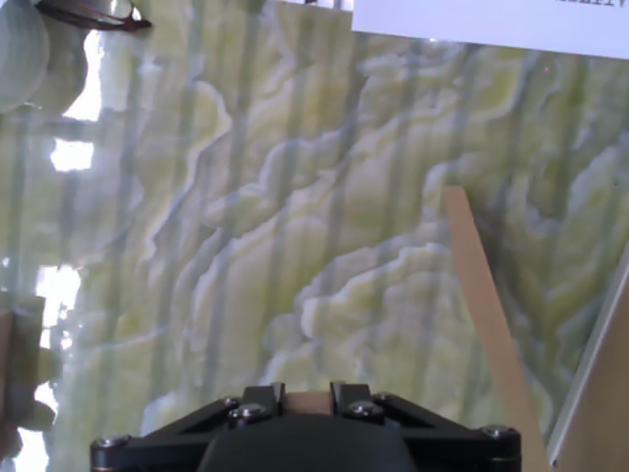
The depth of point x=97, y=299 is 46 cm.
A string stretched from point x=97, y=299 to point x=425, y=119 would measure 28 cm.
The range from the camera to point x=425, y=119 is 43 cm.
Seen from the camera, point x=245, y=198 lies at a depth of 44 cm.
